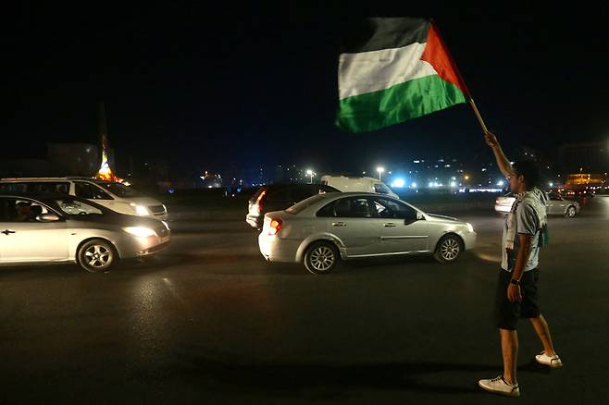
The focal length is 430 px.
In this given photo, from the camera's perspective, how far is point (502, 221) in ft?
58.7

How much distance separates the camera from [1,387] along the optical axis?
3758 millimetres

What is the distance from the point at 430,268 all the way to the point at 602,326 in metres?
3.43

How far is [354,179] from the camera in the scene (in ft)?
59.2

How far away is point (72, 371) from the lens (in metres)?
4.08

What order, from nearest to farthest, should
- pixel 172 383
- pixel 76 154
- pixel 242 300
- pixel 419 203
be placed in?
1. pixel 172 383
2. pixel 242 300
3. pixel 419 203
4. pixel 76 154

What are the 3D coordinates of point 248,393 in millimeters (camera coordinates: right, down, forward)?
(-475, 1622, 3643)

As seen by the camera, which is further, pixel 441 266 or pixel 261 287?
pixel 441 266

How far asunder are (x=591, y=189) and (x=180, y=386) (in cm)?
6924

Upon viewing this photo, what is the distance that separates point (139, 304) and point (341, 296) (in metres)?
2.97

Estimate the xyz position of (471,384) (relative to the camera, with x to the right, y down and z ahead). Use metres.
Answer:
(1.47, 1.60, 3.77)

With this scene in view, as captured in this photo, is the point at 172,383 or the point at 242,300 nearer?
the point at 172,383

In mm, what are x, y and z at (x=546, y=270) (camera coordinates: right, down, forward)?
(4657, 1309, 8258)

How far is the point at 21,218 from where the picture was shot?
831cm

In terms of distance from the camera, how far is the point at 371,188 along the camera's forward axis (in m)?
17.4

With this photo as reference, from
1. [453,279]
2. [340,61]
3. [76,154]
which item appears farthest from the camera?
[76,154]

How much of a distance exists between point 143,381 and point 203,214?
18.3 metres

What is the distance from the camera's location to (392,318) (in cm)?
553

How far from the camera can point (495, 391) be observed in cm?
357

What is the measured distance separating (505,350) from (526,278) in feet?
2.12

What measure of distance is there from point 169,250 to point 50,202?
3.04 m

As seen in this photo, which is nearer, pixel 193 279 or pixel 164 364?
pixel 164 364

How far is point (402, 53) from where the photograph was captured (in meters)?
5.09
